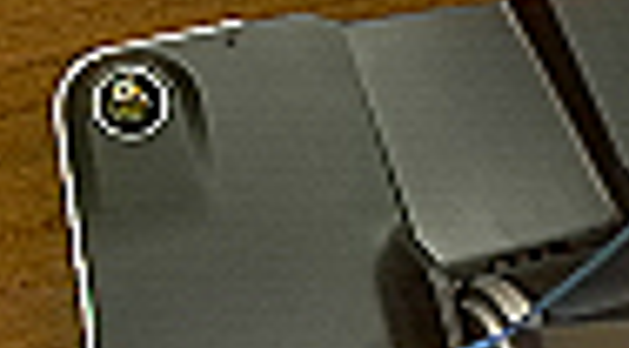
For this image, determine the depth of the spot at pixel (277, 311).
0.422m.
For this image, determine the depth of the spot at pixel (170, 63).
0.471m.
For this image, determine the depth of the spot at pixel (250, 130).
0.464m.
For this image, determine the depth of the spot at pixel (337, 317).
0.421m.
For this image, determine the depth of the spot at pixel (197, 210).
0.440m.
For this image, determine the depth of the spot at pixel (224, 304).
0.422m.
